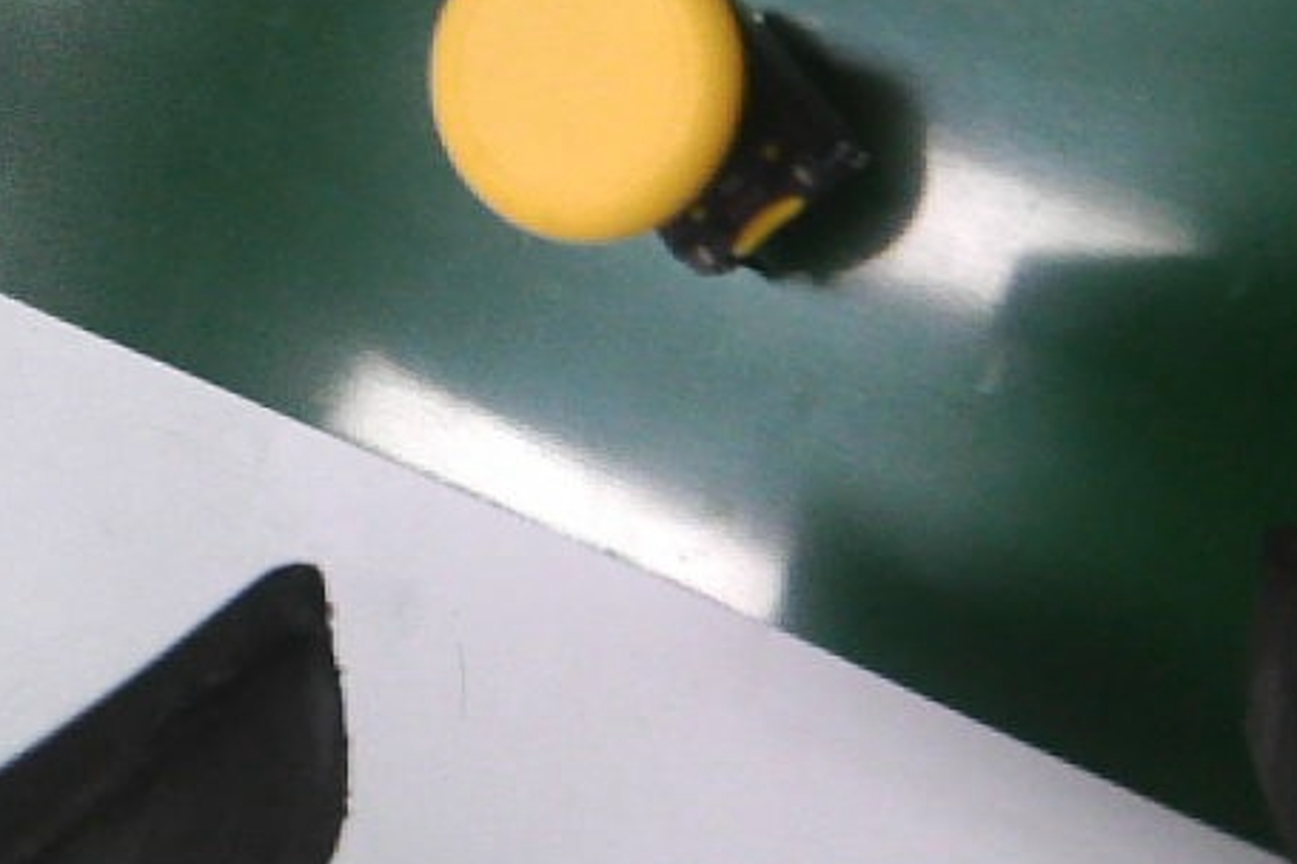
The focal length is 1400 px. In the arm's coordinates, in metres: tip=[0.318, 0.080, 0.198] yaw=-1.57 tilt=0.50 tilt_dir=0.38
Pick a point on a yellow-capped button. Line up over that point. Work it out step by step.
Yellow-capped button: at (591, 49)
Where the gripper would land: (947, 537)
Gap right in the picture ≈ -0.032 m
Gap up in the picture ≈ 0.063 m
Picture right, in the arm's axes = (cos(yaw), sin(yaw)) = (cos(-1.57), sin(-1.57)) = (0.001, -1.000)
Picture up, in the arm's axes = (-sin(yaw), cos(yaw)) = (1.000, 0.001)
Move = gap right × picture right + gap up × picture up = -0.032 × (0.001, -1.000) + 0.063 × (1.000, 0.001) = (0.063, 0.032) m
New position = tip + move = (0.318, 0.080) + (0.063, 0.032) = (0.381, 0.112) m
Distance to move = √(0.063² + 0.032²) = 0.071 m
Lined up before moving (within 0.02 m)? 0.071 ≥ 0.02, so no
